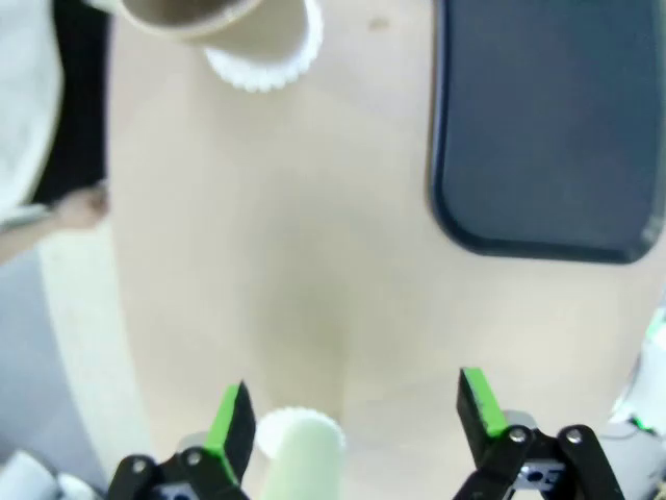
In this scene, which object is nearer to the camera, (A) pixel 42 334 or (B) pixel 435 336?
(B) pixel 435 336

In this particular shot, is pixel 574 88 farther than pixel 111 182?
No

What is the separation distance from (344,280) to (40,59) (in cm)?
38.4

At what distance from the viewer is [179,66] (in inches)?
10.82

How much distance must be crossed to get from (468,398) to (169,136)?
0.297 m

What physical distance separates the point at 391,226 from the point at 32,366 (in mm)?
2103

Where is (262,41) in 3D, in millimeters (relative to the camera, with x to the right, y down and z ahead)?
(-41, -125, 195)

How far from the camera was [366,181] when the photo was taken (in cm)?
30.0

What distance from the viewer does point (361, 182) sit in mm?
300

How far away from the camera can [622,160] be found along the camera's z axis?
27.6cm

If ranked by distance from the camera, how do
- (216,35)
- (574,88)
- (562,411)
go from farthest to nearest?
(562,411), (574,88), (216,35)

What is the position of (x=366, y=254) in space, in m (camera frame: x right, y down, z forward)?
(0.029, -0.001, 0.319)

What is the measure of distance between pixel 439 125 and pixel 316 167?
0.102 metres

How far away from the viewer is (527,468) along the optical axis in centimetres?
8.2

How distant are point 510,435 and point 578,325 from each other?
320mm

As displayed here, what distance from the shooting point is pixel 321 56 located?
27.0cm

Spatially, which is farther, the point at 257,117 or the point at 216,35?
the point at 257,117

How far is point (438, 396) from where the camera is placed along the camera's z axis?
36.5cm

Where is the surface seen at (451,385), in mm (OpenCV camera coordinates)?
(120, 132, 360)

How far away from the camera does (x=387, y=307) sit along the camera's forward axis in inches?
13.15

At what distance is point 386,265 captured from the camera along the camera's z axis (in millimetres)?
321

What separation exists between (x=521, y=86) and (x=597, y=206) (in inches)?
5.22

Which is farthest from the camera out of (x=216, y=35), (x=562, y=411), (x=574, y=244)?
(x=562, y=411)
